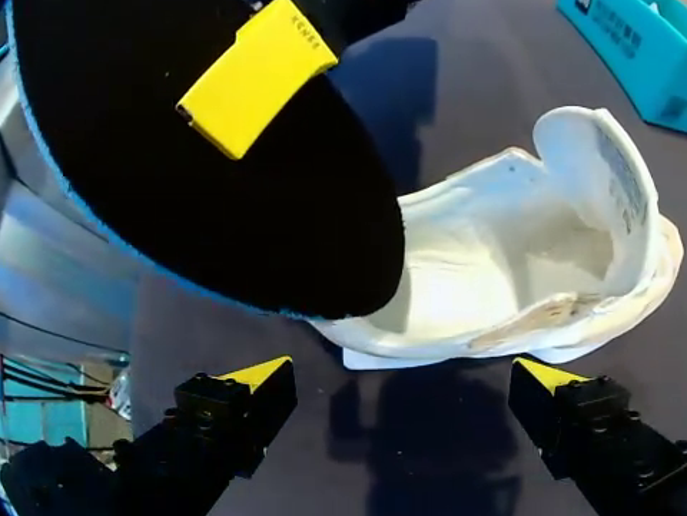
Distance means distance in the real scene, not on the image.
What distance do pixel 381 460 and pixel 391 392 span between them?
0.056 metres

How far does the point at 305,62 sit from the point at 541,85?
1.152 feet

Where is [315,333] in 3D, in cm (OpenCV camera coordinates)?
(-2.3, 5.9, 23.4)

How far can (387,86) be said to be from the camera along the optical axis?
1.031ft

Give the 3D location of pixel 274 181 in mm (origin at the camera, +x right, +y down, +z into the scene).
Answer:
(-18, -19, 74)

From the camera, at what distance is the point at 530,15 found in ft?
1.074

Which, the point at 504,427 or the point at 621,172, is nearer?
the point at 621,172

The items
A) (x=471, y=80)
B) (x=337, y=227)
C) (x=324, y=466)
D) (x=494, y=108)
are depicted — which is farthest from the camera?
(x=471, y=80)

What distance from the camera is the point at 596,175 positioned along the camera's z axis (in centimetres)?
8.4

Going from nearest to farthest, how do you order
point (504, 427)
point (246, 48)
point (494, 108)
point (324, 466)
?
point (246, 48) → point (504, 427) → point (324, 466) → point (494, 108)

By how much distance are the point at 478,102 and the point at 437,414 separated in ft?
1.008

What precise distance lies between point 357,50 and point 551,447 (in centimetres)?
46.8

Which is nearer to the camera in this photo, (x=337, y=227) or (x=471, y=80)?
(x=337, y=227)

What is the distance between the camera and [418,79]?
30.8cm

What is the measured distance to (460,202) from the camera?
149mm

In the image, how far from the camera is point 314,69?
0.068 m

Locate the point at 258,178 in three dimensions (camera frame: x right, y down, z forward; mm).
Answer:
(-21, -19, 70)

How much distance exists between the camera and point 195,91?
5.3cm

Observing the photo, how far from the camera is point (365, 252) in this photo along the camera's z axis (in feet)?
0.318

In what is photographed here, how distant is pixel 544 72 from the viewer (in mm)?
269

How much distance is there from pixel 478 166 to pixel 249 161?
0.351 feet

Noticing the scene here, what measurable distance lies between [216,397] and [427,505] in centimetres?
19.7

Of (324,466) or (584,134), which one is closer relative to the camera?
(584,134)
